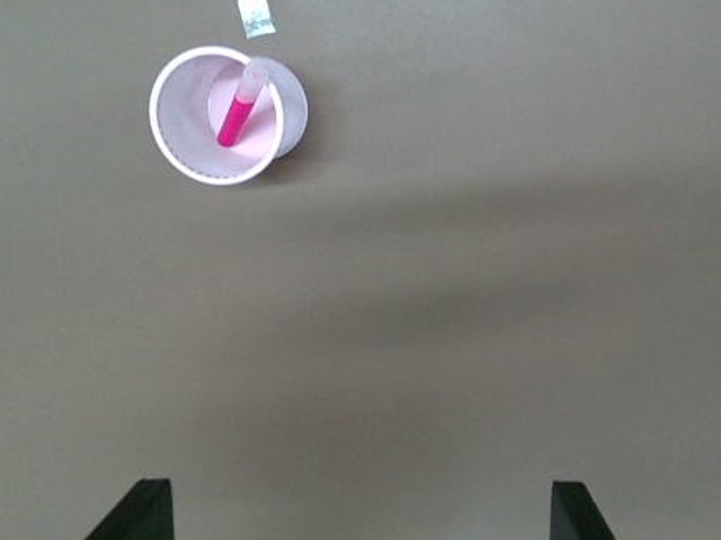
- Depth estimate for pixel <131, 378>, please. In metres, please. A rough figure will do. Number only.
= 0.61
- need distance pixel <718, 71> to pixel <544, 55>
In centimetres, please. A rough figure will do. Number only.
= 13
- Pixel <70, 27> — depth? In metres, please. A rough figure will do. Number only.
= 0.51
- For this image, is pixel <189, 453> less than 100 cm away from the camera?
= yes
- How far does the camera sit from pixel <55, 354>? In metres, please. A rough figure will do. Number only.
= 0.61
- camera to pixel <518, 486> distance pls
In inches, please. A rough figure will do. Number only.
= 24
